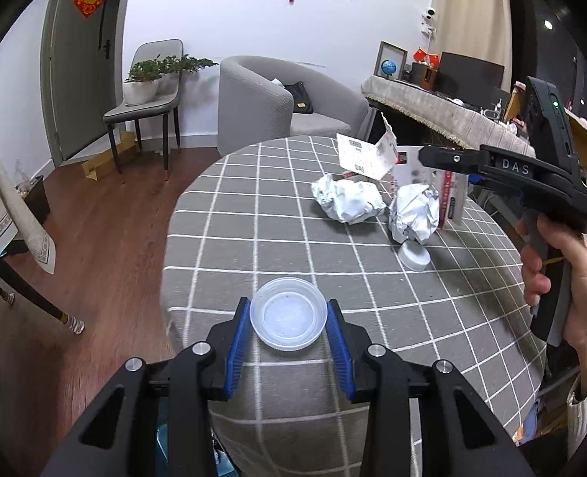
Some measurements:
Where in the image do you see the grey checked round table, and how far from the camera (in meters)? (233, 221), 0.195 m
Depth reading at the small white cap at (414, 256)? 0.187 m
The point at (310, 441) is how far from the camera? 0.084 m
At which pixel can you see the potted plant, and how far away, in meters? (140, 91), 0.872 m
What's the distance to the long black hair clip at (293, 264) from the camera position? long black hair clip not found
how far is it the point at (376, 148) to the long draped table at (443, 110) 0.995 m
From the viewpoint of this shot, is the point at (435, 233) under 0.2 m away? no
